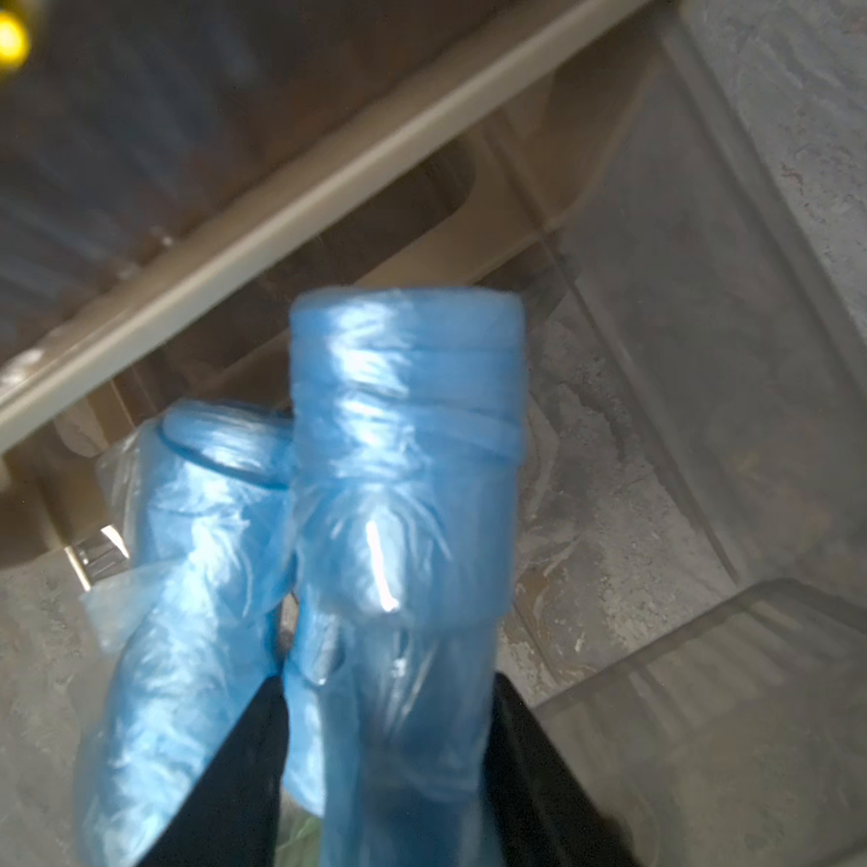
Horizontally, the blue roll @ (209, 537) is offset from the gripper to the left.
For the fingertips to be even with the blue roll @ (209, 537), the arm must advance 23mm.
